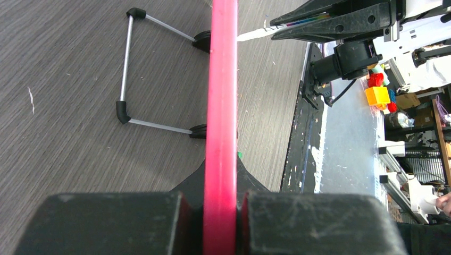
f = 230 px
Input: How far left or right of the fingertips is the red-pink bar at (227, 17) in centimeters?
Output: 0.3 cm to the right
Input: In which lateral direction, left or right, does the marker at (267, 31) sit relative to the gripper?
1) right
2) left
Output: 1
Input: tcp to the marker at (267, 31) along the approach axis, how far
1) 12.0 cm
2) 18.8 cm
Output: 2
